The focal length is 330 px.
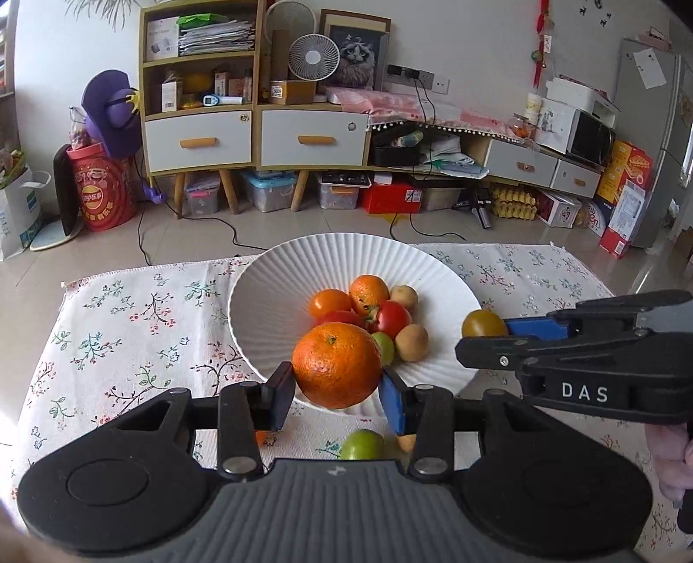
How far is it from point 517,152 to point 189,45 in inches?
51.36

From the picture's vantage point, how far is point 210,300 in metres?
0.286

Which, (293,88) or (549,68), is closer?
(293,88)

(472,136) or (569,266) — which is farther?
(472,136)

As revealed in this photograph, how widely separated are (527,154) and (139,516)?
1.566 m

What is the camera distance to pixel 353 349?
5.18 inches

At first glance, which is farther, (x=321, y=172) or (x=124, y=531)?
(x=321, y=172)

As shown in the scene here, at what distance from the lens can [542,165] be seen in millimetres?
1259

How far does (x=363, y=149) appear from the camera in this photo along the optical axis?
3.482 feet

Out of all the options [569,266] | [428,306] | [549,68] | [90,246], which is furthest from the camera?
[549,68]

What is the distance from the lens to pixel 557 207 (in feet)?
4.592

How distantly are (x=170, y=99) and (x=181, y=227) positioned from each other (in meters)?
0.448

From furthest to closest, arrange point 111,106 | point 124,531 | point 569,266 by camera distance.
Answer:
point 111,106, point 569,266, point 124,531

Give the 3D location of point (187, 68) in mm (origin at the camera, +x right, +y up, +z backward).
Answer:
(-538, 744, -841)

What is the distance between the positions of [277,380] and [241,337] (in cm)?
10.7

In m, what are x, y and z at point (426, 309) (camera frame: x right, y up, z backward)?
(0.071, -0.024, -0.284)

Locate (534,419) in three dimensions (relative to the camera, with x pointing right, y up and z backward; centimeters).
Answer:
(5.2, -3.7, -7.3)

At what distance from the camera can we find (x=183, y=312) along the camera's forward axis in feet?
0.896

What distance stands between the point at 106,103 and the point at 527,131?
1776mm

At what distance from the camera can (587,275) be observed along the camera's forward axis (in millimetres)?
424

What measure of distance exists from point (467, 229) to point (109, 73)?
149.0 cm

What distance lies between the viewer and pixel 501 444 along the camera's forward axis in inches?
2.44

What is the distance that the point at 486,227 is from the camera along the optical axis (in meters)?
1.258
